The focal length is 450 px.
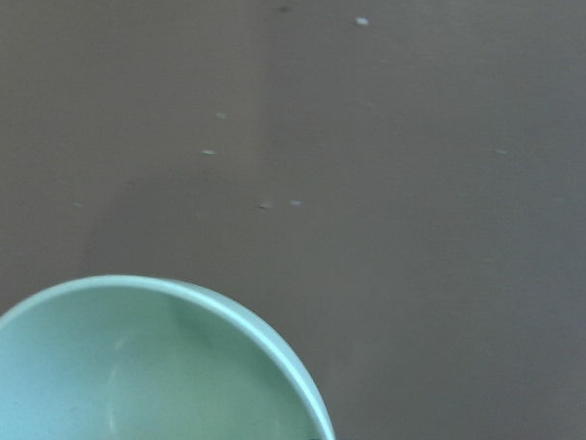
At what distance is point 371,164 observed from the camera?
0.668 feet

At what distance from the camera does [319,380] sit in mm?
211

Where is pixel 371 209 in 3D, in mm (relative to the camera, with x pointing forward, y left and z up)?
(204, -35, 5)

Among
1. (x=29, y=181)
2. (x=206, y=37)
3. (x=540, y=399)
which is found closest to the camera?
(x=540, y=399)

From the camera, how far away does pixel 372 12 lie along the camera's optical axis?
0.20 meters

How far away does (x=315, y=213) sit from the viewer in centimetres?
21.0

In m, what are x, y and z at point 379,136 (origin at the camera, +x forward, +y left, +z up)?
(0.203, -0.039, 0.038)

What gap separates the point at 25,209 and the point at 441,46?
22.5 centimetres

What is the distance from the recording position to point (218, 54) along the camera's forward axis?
8.58 inches

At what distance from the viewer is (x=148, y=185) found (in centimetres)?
22.8

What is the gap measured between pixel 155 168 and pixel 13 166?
85 mm

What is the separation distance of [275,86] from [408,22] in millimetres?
65

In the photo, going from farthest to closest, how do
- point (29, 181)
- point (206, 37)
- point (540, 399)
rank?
point (29, 181) > point (206, 37) > point (540, 399)

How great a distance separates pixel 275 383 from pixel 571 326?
12.7cm

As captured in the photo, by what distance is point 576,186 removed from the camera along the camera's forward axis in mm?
186

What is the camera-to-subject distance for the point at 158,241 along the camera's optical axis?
228mm

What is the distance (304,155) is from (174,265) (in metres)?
0.09

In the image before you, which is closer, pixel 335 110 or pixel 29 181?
pixel 335 110

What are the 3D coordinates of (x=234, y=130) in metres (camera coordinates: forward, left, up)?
(0.217, 0.028, 0.043)

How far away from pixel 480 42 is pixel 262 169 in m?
0.11

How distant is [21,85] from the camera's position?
0.24m

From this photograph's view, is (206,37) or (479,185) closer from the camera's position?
(479,185)

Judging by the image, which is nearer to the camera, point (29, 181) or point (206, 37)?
point (206, 37)
